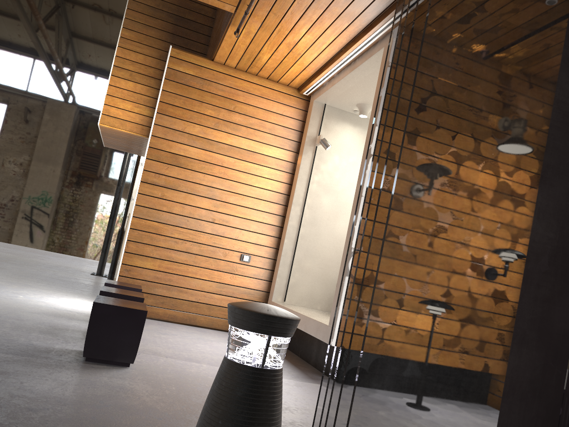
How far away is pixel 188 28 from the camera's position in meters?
6.83

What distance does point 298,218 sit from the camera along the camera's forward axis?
231 inches

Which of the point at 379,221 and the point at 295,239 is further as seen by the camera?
the point at 295,239

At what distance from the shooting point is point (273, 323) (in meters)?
1.66

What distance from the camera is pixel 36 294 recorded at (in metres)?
5.60

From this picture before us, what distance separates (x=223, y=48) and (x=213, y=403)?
14.9 ft

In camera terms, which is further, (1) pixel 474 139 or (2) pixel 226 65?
(2) pixel 226 65

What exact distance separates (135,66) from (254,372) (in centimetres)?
598

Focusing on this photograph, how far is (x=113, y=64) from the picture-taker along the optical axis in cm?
653

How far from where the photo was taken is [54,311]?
15.6ft

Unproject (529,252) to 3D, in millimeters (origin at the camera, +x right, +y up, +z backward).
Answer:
(765, -46, -1538)

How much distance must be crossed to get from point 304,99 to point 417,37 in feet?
15.5

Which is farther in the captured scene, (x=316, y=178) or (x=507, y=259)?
(x=316, y=178)

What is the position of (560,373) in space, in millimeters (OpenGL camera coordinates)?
(883, -432, -1573)

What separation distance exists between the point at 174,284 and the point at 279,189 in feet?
5.51

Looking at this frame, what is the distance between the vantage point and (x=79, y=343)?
3648 millimetres

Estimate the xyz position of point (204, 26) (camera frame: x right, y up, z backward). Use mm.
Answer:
(-1118, 2959, -6900)

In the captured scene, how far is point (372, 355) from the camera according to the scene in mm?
1374

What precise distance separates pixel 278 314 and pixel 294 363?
3118mm

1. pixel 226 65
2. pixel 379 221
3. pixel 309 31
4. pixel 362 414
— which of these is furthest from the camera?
pixel 226 65

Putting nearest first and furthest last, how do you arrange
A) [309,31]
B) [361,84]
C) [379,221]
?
[379,221] → [309,31] → [361,84]

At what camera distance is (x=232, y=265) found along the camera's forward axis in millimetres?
5803

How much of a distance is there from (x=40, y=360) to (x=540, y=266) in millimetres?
2771
